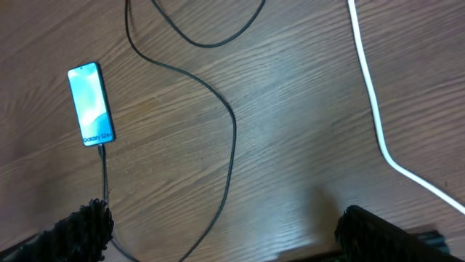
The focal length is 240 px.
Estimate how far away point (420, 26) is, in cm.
32.8
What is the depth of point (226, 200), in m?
0.421
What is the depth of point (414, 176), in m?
0.343
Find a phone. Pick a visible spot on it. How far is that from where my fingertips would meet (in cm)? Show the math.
Where the fingertips would meet: at (229, 216), depth ~ 9.5 cm
Phone: at (84, 76), depth ~ 46.0 cm
Ahead = object depth - fingertip depth = 46.0 - 9.5 = 36.5 cm
Right of the fingertips ~ -28.6 cm
Down from the fingertips ~ -14.1 cm
Total distance = sqrt(ahead**2 + right**2 + down**2) = sqrt(36.5**2 + (-28.6)**2 + (-14.1)**2) = 48.5 cm
